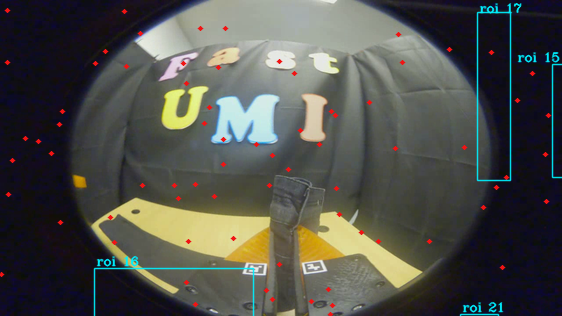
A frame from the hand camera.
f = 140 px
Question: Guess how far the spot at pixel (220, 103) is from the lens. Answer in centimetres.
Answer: roughly 67.3 centimeters

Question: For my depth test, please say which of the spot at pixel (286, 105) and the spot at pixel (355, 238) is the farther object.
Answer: the spot at pixel (286, 105)

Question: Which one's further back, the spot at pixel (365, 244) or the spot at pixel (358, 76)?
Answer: the spot at pixel (358, 76)

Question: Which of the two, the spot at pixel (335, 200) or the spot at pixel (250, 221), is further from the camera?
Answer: the spot at pixel (335, 200)

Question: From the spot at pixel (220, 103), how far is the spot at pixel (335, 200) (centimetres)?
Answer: roughly 93.8 centimeters

